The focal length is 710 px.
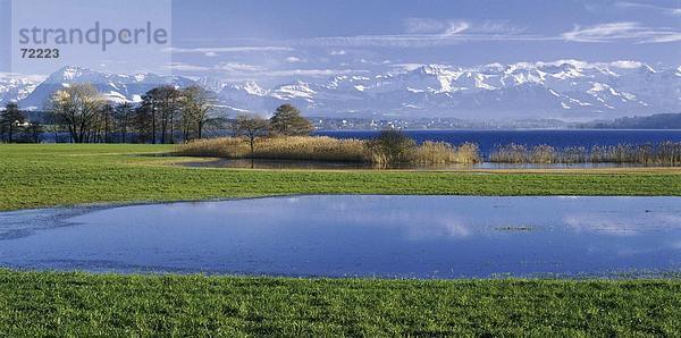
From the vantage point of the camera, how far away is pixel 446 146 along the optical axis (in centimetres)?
4772

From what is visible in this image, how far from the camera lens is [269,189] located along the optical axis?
26.4 meters

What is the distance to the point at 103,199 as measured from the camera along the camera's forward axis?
23344 mm

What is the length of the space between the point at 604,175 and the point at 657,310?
2466 cm

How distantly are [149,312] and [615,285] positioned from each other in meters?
6.38

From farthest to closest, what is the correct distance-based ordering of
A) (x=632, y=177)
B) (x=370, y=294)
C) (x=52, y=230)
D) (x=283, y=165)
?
(x=283, y=165), (x=632, y=177), (x=52, y=230), (x=370, y=294)

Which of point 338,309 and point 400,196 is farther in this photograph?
point 400,196

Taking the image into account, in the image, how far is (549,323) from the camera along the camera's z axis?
797cm

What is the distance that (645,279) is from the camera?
35.3 feet

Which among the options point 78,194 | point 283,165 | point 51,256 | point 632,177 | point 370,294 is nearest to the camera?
point 370,294

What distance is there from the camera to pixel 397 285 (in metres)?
9.95

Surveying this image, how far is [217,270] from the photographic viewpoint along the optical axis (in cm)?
1199

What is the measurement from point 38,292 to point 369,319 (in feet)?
15.0

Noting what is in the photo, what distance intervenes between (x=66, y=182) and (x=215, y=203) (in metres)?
8.50

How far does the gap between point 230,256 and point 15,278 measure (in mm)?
3938

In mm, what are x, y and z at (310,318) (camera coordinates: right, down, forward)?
(-347, 1723, 8156)

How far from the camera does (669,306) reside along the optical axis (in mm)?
8633

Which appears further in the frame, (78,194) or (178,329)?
(78,194)

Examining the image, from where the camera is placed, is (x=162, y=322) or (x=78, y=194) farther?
(x=78, y=194)

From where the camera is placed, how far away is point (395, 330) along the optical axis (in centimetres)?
766

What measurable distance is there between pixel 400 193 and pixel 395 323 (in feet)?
58.0

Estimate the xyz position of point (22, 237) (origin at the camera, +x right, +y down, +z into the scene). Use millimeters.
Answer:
(-7038, 1518, 15617)

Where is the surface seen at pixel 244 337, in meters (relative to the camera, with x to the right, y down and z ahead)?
(-1.00, 1.76, 7.39)
